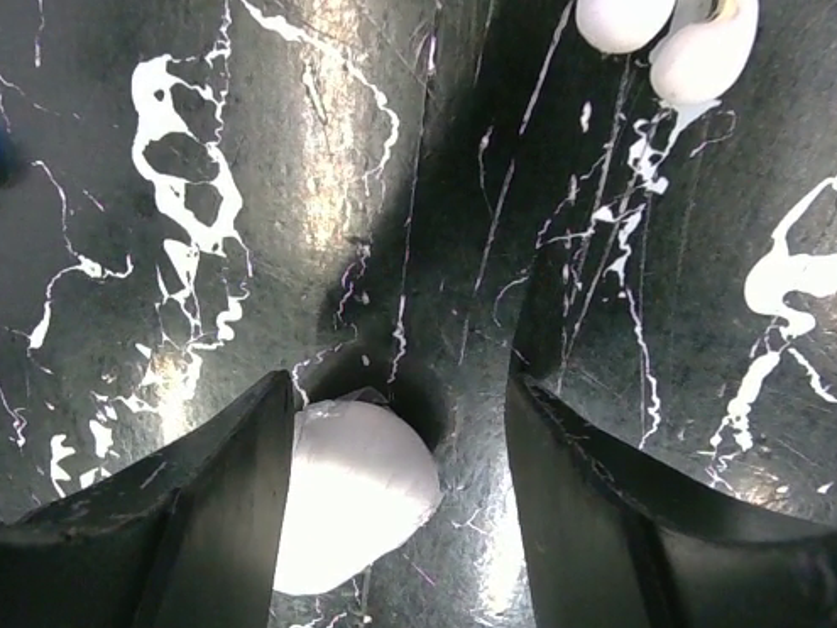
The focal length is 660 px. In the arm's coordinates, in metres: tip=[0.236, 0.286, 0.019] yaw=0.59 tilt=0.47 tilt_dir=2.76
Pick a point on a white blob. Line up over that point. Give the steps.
White blob: at (364, 493)
Going straight down, the gripper lands at: (404, 363)
Offset right in the picture ≈ -0.003 m
Offset up in the picture ≈ -0.020 m
Picture right, in the arm's axes = (cos(yaw), sin(yaw)) = (cos(0.59), sin(0.59)) = (0.831, 0.556)
Picture up, in the arm's axes = (-sin(yaw), cos(yaw)) = (-0.556, 0.831)
Move = offset right × picture right + offset up × picture up = -0.003 × (0.831, 0.556) + (-0.020) × (-0.556, 0.831) = (0.009, -0.018) m
New position = tip + move = (0.236, 0.286) + (0.009, -0.018) = (0.245, 0.268) m
Length of the move = √(0.009² + (-0.018)²) = 0.02012 m
Already lined up (within 0.02 m)? 0.02012 ≥ 0.02, so no
